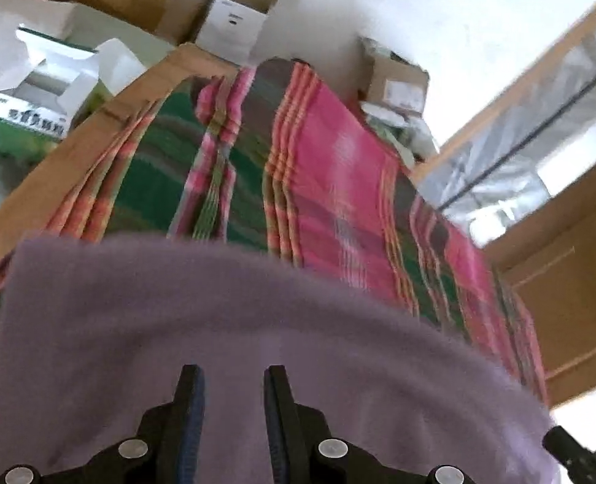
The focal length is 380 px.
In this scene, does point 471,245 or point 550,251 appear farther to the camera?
point 550,251

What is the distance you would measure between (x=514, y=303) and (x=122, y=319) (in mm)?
660

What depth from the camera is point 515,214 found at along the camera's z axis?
1.868 meters

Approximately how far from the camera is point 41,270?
0.122 meters

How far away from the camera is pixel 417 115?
1.098 meters

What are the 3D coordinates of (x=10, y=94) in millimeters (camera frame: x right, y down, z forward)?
(-245, -141, 245)

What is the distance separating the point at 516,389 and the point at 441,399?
0.673 feet

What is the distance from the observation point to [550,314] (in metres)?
1.387

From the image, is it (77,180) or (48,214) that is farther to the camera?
(77,180)

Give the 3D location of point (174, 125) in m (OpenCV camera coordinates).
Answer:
(-0.076, -0.076, 0.225)

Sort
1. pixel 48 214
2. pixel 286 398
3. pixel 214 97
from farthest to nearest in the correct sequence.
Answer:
pixel 214 97 > pixel 48 214 > pixel 286 398

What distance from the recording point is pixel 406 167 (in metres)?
1.064

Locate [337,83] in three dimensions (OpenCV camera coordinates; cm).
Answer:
(14.8, -54.3, 122.3)

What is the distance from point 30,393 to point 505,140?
1913mm

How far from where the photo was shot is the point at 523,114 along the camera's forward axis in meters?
1.460

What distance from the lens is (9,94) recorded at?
0.245m

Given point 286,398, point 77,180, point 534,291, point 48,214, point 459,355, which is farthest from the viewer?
point 534,291

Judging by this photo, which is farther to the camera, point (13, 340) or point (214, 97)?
point (214, 97)

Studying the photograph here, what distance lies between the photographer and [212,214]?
0.224 metres

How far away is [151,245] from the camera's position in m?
0.154

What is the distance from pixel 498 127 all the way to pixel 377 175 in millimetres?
1478

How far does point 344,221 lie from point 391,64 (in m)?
0.930

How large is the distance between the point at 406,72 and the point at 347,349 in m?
1.073
